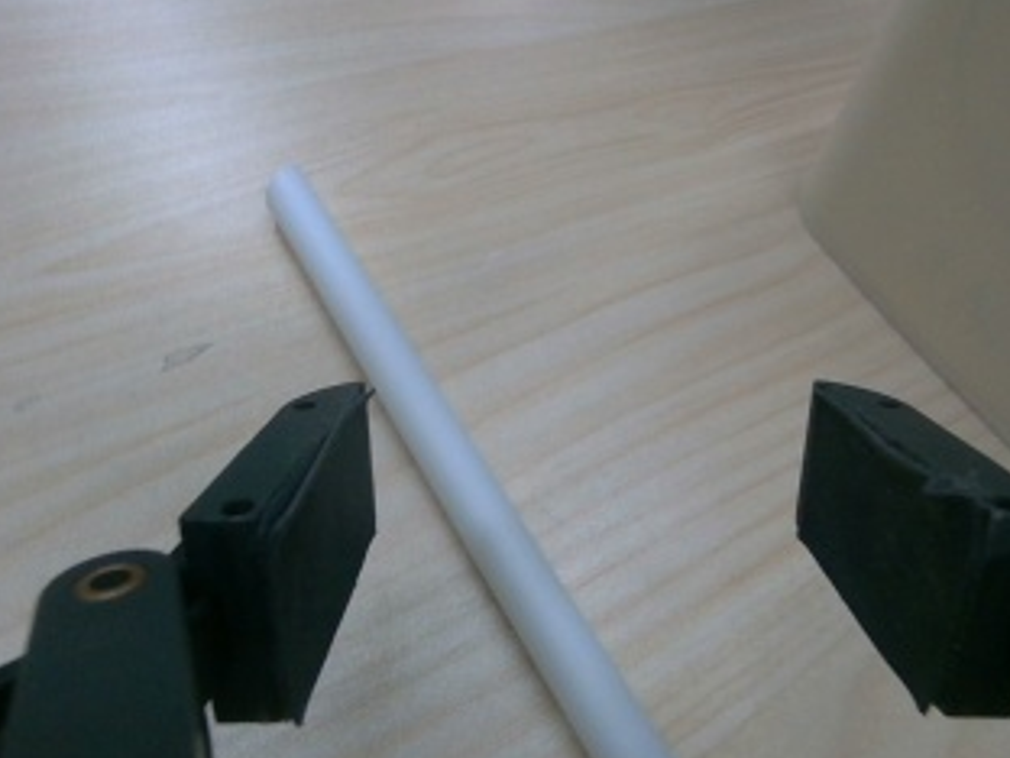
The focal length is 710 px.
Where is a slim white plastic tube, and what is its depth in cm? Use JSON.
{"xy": [616, 730], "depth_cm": 12.3}
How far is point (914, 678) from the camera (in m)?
0.076
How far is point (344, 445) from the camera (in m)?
0.088
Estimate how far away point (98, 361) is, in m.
0.156
